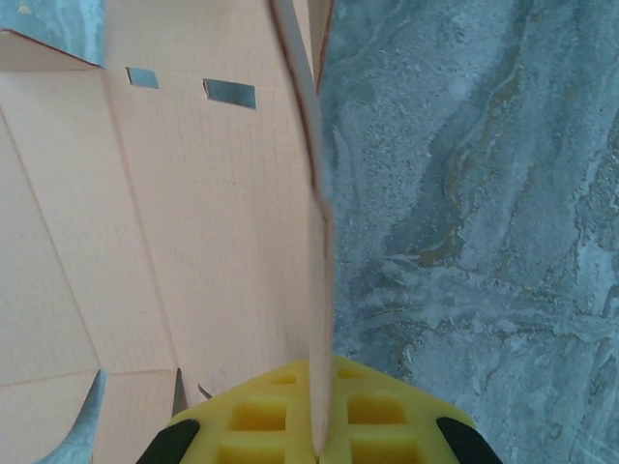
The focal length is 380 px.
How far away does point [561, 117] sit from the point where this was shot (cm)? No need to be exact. 23 cm
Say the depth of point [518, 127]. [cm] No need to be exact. 22 cm
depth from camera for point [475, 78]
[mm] 210 mm
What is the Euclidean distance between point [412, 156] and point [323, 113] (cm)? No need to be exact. 6 cm
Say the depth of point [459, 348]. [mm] 243 mm
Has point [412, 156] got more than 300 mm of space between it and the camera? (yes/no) No
